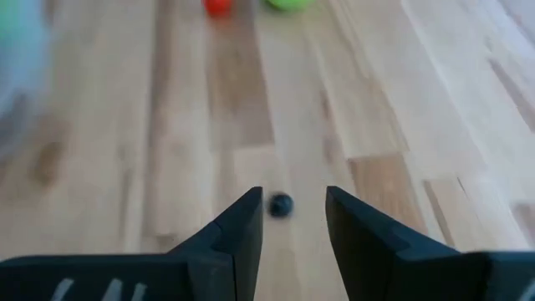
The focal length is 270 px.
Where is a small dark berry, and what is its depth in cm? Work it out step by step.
Pixel: (280, 205)
Edge pixels: (280, 192), (280, 217)
Span in the image = 217 − 192 = 25 px
Actual span ≈ 1.4 cm
Depth = focal length × actual span ÷ span in the image = 270 × 1.4 ÷ 25 = 15.1 cm
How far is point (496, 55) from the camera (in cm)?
22.3
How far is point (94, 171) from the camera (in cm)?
17.8
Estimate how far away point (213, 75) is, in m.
0.214
